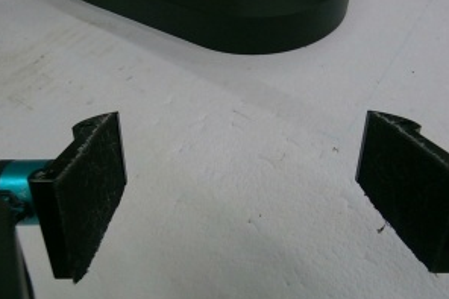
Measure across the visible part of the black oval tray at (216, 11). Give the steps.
Actual size ≈ 19.6 cm
Edge pixels: (113, 11), (345, 11)
Size in pixels = 345 - 113 = 232 px
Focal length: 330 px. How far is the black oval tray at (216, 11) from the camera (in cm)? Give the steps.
Depth = focal length × actual size / size in pixels = 330 × 19.6 / 232 = 27.9 cm
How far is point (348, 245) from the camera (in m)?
0.15
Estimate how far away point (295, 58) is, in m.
0.23
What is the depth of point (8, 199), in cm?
7.5
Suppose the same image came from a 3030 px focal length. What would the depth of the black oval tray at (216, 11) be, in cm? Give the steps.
Depth = focal length × actual size / size in pixels = 3030 × 19.6 / 232 = 256.0 cm
